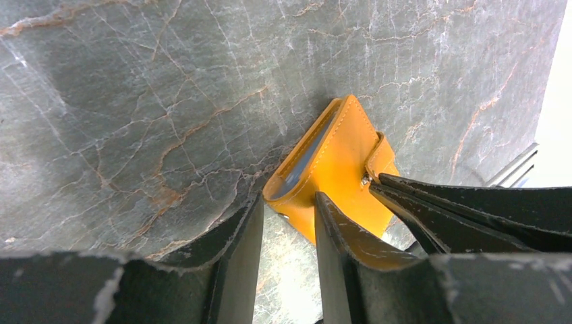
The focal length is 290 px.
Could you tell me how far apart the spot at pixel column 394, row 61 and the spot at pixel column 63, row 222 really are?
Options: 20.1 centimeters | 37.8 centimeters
20.1 centimeters
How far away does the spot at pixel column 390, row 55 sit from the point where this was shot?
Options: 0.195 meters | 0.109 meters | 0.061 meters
0.195 meters
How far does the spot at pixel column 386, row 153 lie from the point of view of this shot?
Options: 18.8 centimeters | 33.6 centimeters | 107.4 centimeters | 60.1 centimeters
18.8 centimeters
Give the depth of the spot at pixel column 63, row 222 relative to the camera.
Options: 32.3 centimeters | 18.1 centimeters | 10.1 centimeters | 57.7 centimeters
10.1 centimeters
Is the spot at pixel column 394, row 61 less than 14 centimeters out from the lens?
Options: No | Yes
No
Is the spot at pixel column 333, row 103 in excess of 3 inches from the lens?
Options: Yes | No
Yes
